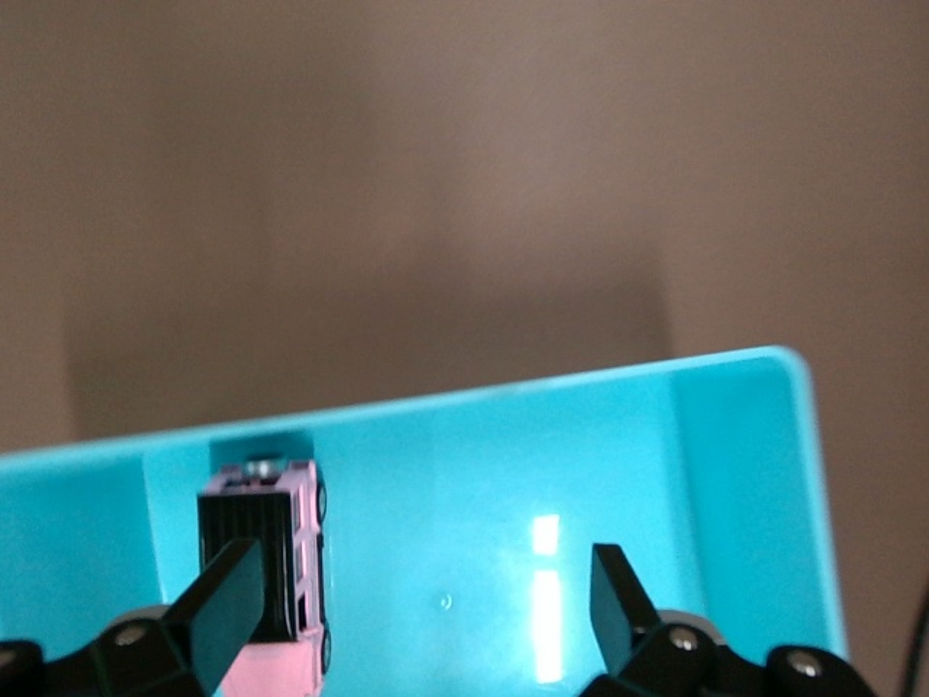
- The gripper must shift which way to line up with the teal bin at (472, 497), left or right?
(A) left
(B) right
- B
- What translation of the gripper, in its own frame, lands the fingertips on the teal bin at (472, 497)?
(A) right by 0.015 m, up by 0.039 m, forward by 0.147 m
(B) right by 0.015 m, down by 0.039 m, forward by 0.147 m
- B
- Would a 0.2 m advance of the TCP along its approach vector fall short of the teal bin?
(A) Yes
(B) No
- B
